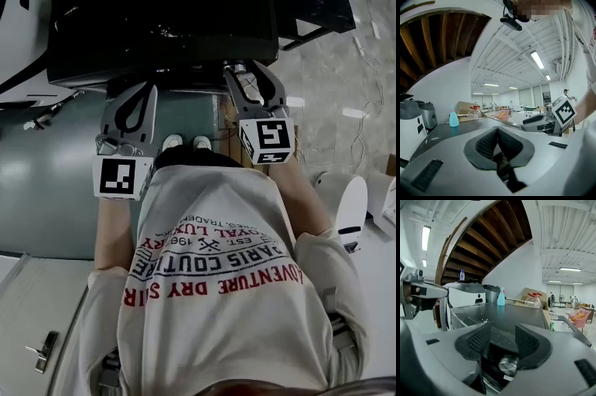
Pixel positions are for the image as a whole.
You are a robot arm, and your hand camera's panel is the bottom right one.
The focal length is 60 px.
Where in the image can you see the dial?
[507,364]

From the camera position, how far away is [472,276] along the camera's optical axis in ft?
6.236

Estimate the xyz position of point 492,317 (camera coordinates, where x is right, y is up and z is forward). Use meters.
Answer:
(-0.031, -0.106, 0.333)

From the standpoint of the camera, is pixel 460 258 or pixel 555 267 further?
pixel 555 267

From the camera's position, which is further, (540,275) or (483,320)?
(540,275)

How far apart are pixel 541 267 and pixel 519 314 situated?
211.8 centimetres

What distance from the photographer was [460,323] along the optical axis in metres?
0.254

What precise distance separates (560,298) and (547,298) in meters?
5.768

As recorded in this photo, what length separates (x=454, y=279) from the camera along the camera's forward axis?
5.201ft

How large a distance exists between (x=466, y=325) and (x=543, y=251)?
2.684m

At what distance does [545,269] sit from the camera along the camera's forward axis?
3.005 m

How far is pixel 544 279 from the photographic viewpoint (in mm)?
4144

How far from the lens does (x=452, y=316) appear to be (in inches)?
13.95

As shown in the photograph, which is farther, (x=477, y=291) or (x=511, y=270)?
(x=511, y=270)

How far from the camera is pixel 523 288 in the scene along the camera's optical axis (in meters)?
1.424

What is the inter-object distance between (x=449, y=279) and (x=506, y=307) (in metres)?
1.820

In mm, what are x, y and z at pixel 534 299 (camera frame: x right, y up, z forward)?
(504, -25, 781)

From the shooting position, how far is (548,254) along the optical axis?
1.498 m
